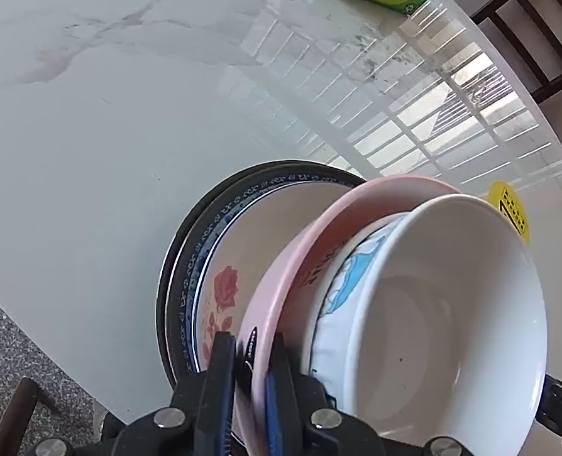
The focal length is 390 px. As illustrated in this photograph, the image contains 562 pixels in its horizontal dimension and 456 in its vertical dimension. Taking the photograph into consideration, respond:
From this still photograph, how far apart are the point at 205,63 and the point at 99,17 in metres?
0.09

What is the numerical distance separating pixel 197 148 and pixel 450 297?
6.96 inches

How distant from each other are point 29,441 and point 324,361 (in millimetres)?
911

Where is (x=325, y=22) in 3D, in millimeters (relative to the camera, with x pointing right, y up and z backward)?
(46, 200, -337)

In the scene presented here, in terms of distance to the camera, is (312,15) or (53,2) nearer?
(53,2)

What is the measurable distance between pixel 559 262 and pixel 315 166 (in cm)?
43.2

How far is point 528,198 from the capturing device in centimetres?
43.2

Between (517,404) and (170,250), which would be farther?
(170,250)

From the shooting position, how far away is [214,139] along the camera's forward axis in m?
0.25

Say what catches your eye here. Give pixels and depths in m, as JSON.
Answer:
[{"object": "pink bowl", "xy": [288, 271], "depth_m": 0.107}]

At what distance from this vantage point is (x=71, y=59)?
0.723 ft

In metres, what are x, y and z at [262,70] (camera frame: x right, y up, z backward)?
(-0.013, 0.124, -0.286)

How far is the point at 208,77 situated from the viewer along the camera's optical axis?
0.861ft

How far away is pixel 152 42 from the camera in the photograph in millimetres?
250

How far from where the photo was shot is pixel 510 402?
0.452 feet

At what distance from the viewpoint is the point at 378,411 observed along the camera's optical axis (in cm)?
15.3

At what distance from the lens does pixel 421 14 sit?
0.43 meters
